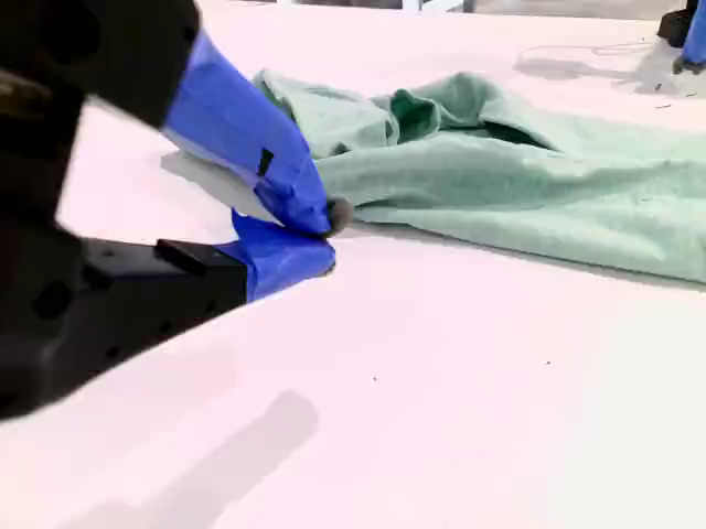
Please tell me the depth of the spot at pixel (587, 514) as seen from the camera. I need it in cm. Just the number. 11.8
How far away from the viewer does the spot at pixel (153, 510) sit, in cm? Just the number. 12.4
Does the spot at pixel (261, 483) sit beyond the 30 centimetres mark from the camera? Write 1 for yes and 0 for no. 0
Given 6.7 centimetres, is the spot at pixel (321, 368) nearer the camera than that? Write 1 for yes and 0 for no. 0
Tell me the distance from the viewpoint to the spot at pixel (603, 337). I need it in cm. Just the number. 16.7
